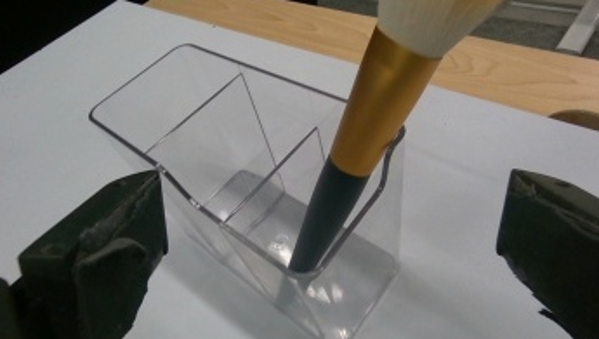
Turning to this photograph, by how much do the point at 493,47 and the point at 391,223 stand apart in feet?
0.841

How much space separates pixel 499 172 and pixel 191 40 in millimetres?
323

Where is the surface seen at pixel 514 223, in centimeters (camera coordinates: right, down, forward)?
(5.0, 1.2, 8.7)

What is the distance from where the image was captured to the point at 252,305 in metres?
0.203

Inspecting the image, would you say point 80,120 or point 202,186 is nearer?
point 202,186

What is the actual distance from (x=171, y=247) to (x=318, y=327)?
0.124 metres

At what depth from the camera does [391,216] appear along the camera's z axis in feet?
0.500

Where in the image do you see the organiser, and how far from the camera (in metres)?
(216, 146), 0.189 metres

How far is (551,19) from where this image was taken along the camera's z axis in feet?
4.562

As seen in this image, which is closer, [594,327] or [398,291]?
[594,327]

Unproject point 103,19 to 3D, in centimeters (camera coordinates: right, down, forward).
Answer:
(-25.0, -19.0, 47.5)

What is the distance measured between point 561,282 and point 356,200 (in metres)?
0.074

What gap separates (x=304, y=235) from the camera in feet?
0.519

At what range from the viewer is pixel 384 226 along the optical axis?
5.88 inches

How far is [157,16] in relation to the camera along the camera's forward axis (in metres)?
0.452

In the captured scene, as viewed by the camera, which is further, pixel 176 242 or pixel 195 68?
pixel 176 242

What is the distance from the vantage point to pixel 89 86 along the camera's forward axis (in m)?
0.380

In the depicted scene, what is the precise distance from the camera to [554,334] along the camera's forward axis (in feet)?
0.551

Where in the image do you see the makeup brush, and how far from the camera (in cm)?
(362, 127), 11.7 cm
